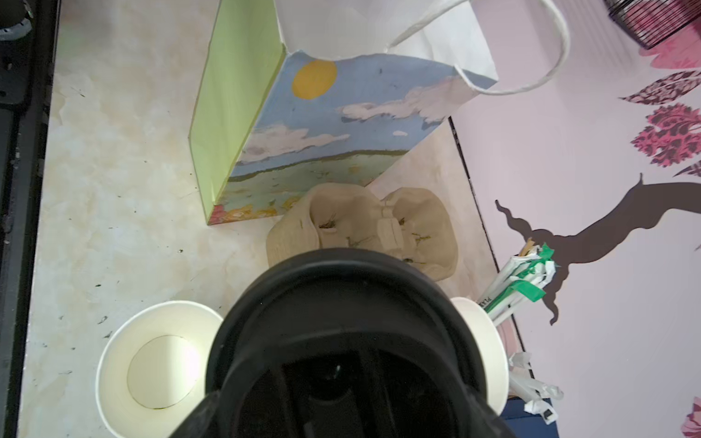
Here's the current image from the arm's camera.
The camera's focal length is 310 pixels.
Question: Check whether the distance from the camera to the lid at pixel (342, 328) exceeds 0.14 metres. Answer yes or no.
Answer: no

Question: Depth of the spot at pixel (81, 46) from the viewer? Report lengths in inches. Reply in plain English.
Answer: The camera sees the spot at pixel (81, 46) at a depth of 14.3 inches.

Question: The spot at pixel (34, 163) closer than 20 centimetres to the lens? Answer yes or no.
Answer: no

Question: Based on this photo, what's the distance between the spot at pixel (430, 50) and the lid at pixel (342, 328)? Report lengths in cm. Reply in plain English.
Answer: Measured point to point, the spot at pixel (430, 50) and the lid at pixel (342, 328) are 21.2 centimetres apart.

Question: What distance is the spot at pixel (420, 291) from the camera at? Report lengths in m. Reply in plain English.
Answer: The spot at pixel (420, 291) sits 0.092 metres from the camera.

